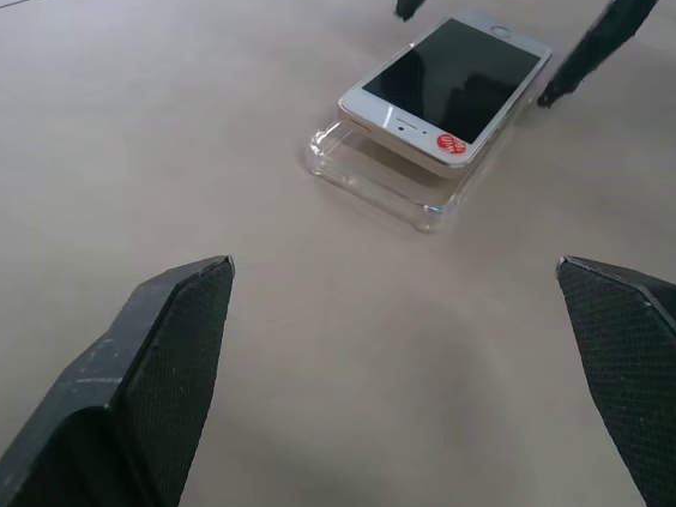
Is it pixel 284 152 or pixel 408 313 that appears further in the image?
pixel 284 152

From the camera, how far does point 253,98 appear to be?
0.576 feet

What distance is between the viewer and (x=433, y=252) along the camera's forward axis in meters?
0.143

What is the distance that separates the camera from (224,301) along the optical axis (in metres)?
0.092

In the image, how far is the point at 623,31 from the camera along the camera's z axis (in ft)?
0.579

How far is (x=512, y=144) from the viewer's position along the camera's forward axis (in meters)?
0.185

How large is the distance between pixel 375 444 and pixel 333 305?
0.037 m

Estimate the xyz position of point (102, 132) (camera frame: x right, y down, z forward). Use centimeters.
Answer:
(-7.6, -3.9, 15.4)

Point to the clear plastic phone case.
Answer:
(382,181)

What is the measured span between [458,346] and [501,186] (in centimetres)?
7.2

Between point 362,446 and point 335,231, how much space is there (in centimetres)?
6.4

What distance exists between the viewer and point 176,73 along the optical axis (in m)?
0.178

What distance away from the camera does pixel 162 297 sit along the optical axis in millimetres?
72

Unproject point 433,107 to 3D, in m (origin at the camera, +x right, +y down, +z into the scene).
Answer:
(0.035, -0.054, 0.173)

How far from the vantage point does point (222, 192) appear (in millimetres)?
146

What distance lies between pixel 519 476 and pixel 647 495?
0.034 meters

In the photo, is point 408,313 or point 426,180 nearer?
point 408,313

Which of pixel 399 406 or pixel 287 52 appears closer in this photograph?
pixel 399 406
